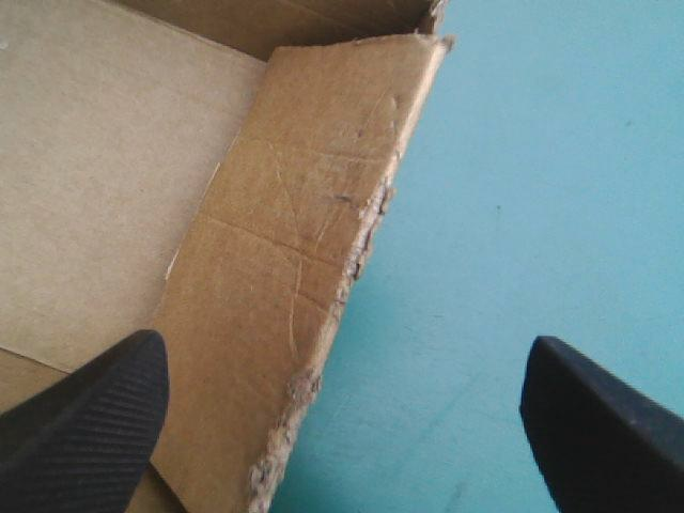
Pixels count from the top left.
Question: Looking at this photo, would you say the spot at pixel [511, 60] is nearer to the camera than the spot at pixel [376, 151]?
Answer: no

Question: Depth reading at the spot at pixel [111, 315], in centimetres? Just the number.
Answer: 25.4

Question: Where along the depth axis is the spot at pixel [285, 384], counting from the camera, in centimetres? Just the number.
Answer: 15.7

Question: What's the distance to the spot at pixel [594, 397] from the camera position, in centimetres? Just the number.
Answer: 9.2

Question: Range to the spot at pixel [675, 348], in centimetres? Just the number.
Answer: 28.5

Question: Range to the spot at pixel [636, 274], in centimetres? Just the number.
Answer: 28.6

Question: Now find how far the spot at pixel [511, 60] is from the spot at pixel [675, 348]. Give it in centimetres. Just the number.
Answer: 17.9

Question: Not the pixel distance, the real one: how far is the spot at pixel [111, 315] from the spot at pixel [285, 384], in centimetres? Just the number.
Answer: 13.5

